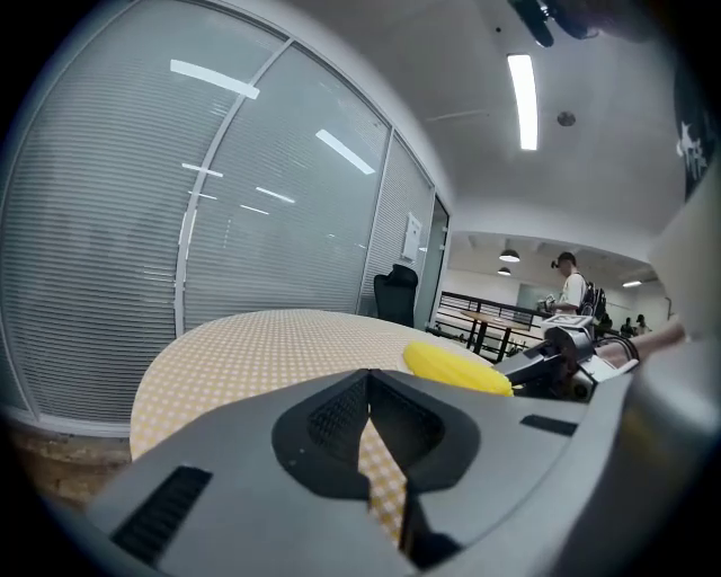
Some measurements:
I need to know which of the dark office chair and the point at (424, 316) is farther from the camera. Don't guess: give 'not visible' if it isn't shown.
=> the point at (424, 316)
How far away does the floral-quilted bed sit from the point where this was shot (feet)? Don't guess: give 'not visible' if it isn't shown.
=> not visible
